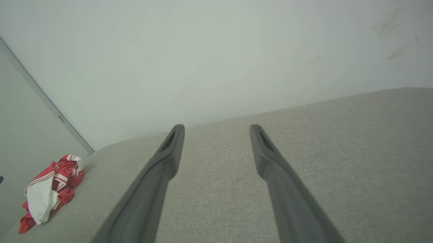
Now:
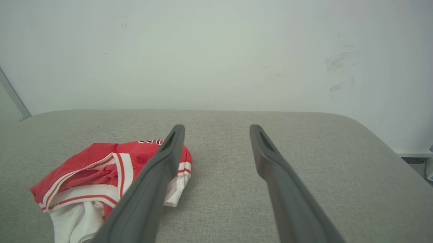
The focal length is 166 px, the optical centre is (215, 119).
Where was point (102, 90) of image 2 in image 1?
[144, 118]
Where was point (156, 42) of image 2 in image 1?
[180, 62]
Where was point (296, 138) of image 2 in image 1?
[358, 130]
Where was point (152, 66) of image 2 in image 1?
[181, 85]
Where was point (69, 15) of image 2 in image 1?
[104, 59]
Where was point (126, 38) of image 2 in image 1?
[153, 65]
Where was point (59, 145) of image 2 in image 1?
[113, 177]
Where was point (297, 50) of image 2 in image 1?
[333, 23]
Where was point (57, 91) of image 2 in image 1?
[109, 126]
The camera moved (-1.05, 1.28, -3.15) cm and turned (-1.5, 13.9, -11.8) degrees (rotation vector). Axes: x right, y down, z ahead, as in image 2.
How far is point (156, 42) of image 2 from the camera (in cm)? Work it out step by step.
Match in image 1: (180, 62)
Lens distortion: small
Without the rotation = (180, 62) rotated by (1.5, -13.9, 11.8) degrees = (149, 42)
Parallax in x = 149 - 156 = -7 px, too small to triangulate
Estimated depth ≈ 59.1 cm
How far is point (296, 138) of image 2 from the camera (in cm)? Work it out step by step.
Match in image 1: (358, 130)
Lens distortion: too large to triangulate
Estimated depth ≈ 37.2 cm
